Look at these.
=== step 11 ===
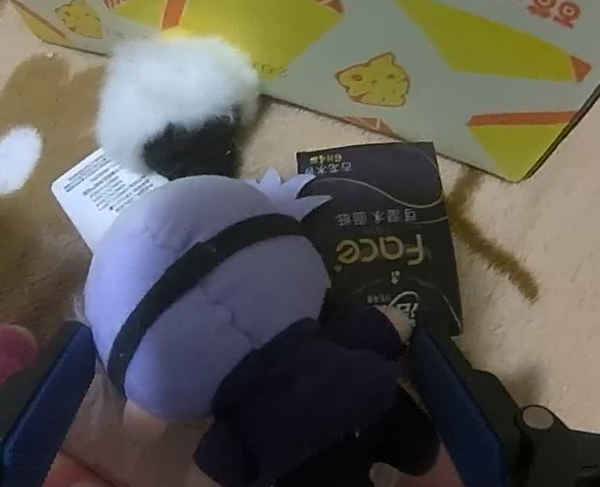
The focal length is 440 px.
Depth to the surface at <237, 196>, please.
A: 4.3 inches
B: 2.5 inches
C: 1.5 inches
A
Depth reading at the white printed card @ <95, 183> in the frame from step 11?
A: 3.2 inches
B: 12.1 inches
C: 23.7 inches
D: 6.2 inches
D
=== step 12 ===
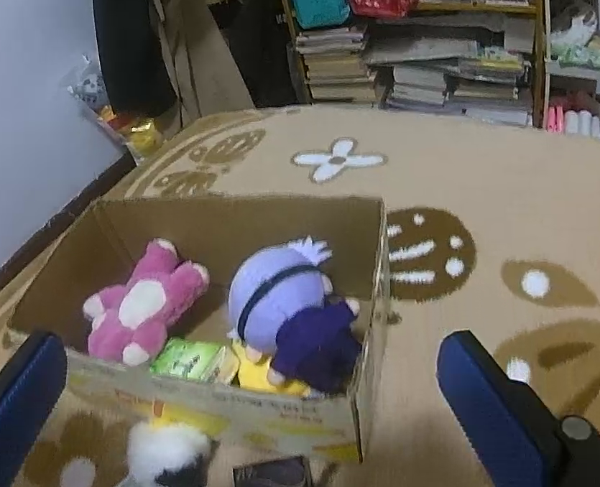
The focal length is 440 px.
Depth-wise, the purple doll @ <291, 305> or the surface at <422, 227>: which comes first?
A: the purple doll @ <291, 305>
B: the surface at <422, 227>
A
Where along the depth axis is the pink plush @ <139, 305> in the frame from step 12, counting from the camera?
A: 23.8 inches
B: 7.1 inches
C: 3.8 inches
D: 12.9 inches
D
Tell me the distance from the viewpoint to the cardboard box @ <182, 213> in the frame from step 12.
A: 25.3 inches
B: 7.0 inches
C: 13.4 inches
C
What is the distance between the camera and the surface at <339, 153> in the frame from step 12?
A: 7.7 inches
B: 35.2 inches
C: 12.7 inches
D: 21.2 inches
D
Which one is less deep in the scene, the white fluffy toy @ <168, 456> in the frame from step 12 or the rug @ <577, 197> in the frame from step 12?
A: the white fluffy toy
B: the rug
A
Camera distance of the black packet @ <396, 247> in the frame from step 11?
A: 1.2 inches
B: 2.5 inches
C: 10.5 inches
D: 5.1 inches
D
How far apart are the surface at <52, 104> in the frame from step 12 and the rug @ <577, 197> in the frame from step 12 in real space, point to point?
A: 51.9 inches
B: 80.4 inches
A
